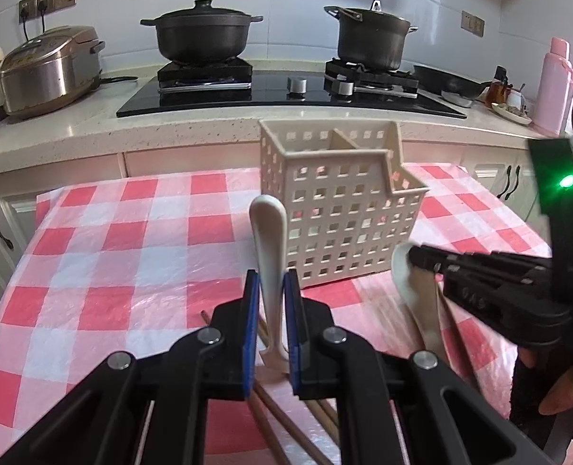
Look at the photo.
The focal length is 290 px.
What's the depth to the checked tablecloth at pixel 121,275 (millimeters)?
279 mm.

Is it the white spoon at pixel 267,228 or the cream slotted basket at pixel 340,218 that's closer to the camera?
The white spoon.

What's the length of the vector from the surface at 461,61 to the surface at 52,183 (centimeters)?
157.4 cm.

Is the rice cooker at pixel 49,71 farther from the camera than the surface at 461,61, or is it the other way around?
The surface at 461,61.

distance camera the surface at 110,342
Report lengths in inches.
8.5 in.

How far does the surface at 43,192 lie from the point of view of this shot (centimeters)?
40.3 cm.

